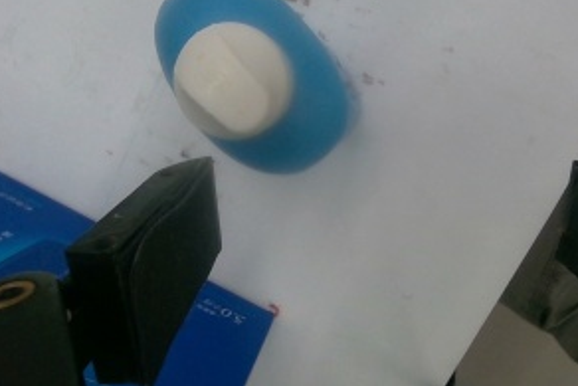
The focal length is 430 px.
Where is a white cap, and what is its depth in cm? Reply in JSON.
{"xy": [232, 86], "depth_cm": 11.2}
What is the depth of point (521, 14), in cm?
29.3
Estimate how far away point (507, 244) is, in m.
0.314
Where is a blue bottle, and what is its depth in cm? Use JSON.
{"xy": [256, 76], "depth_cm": 11.4}
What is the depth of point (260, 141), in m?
0.130
